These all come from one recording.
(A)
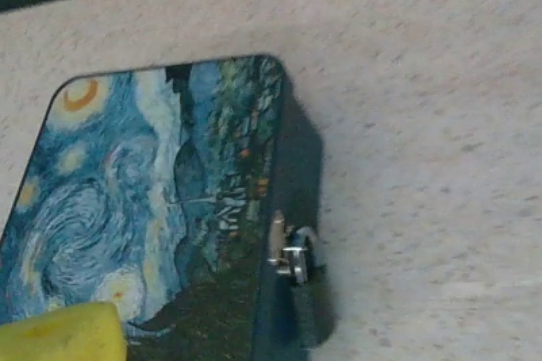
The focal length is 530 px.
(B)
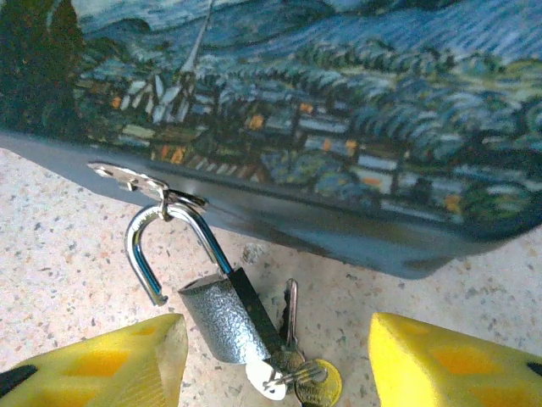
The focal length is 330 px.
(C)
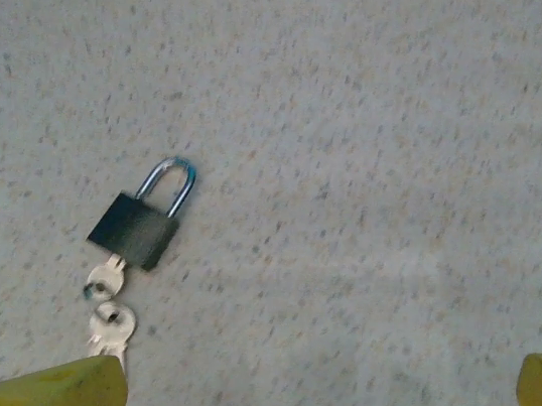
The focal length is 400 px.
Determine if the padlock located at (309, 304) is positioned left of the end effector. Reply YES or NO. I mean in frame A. YES
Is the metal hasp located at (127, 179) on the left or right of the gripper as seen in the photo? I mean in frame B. left
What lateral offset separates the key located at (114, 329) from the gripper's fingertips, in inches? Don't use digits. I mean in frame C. left by four inches
